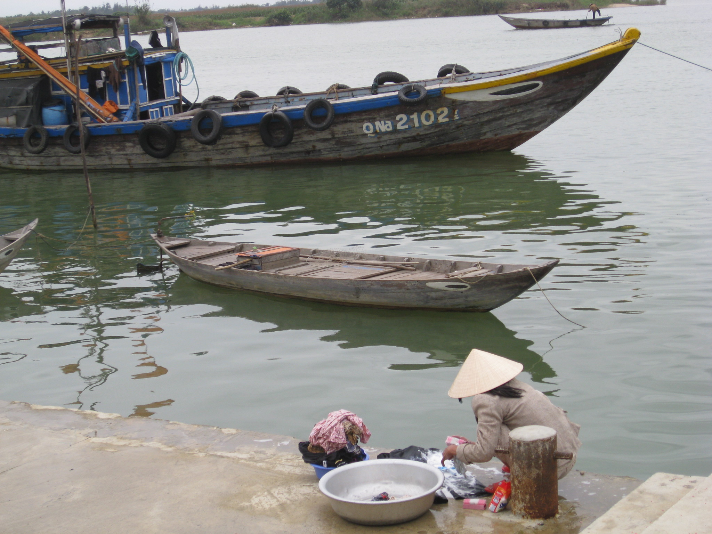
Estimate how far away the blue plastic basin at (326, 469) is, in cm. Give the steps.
Edges: (315, 475), (368, 454)
Actual span ≈ 30.0 cm
Span in pixels = sqrt((368 - 315)^2 + (475 - 454)^2) = 57 px
Focal length ≈ 730 px
Depth = focal length * actual span / span in pixels = 730 * 30.0 / 57 = 384.2 cm
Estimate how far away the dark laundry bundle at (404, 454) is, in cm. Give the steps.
Edges: (377, 457), (439, 449)
Actual span ≈ 35.2 cm
Span in pixels = sqrt((439 - 377)^2 + (457 - 449)^2) = 63 px
Depth = focal length * actual span / span in pixels = 730 * 35.2 / 63 = 407.9 cm
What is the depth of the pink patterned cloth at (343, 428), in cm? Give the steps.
Edges: (308, 449), (370, 431)
Actual span ≈ 34.2 cm
Span in pixels = sqrt((370 - 308)^2 + (449 - 431)^2) = 65 px
Depth = focal length * actual span / span in pixels = 730 * 34.2 / 65 = 384.1 cm
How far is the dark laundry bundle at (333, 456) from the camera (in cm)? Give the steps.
Edges: (302, 454), (366, 455)
Actual span ≈ 34.4 cm
Span in pixels = sqrt((366 - 302)^2 + (455 - 454)^2) = 64 px
Depth = focal length * actual span / span in pixels = 730 * 34.4 / 64 = 392.4 cm
